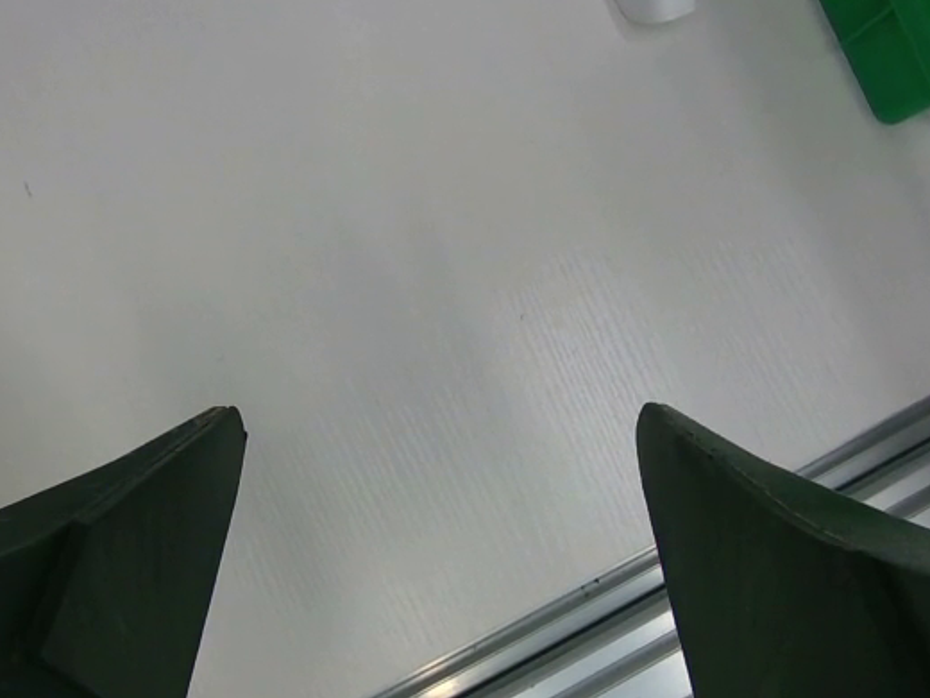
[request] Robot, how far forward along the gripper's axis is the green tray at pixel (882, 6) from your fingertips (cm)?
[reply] 26
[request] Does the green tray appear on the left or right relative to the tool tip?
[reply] right
